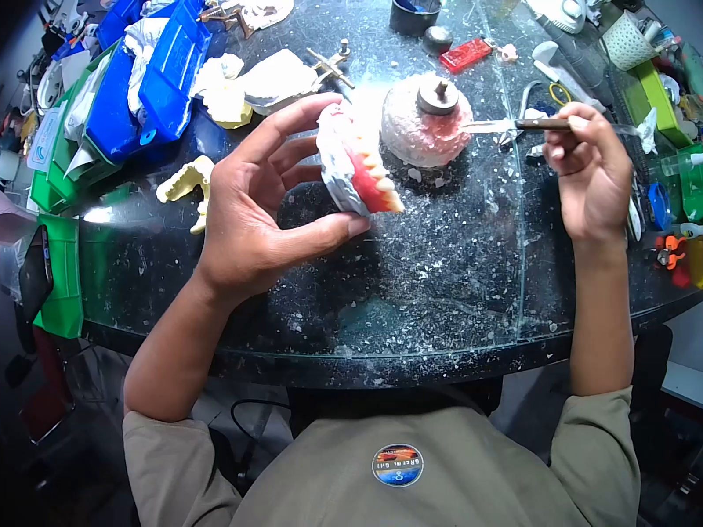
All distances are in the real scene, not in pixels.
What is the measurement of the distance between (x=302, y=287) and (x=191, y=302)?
9.5 centimetres

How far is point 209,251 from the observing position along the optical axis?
148 mm

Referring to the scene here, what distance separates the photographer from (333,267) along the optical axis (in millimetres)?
225

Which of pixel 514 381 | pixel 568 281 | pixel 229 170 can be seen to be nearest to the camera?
pixel 229 170

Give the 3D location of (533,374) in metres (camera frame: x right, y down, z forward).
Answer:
(0.811, 0.515, 0.942)

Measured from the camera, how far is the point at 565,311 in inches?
8.69

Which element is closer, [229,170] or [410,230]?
[229,170]

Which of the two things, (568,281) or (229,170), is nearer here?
(229,170)

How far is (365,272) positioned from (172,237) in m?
0.195

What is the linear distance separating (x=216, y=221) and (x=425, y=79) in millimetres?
173

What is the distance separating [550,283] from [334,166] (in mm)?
240

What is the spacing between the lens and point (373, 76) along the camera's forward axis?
21.8cm

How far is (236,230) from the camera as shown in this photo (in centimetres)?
13.8

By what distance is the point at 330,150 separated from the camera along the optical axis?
0.425 ft

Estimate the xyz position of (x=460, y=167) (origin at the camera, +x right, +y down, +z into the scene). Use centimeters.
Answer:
(9.8, -8.7, 21.9)

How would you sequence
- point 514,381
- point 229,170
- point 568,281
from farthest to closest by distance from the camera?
point 514,381
point 568,281
point 229,170

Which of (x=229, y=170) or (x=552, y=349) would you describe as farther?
(x=552, y=349)

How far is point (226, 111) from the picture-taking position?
0.202 m

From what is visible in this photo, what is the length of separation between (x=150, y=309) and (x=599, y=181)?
421 millimetres

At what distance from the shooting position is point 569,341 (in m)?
0.223

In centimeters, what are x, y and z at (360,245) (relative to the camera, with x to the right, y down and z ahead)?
(0.8, -1.5, 22.3)

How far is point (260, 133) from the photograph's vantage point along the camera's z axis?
0.434 feet

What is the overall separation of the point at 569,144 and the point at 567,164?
0.063ft
